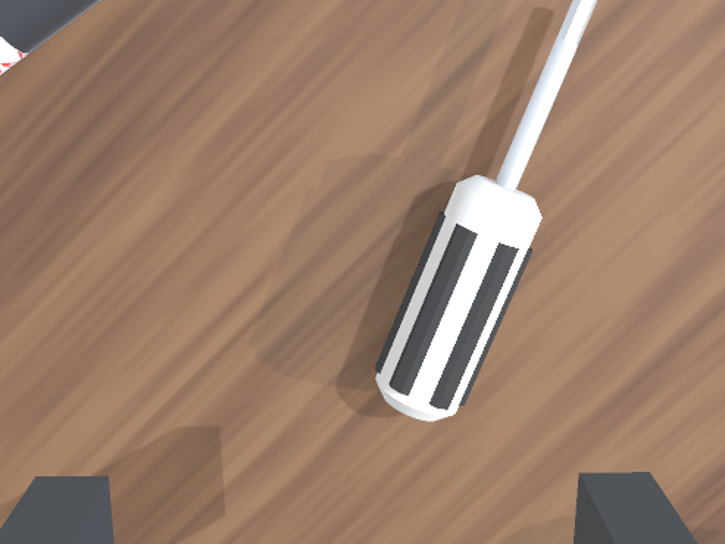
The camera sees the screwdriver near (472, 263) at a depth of 18 cm.
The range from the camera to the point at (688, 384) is 21 cm.
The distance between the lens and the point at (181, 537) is 22 cm.
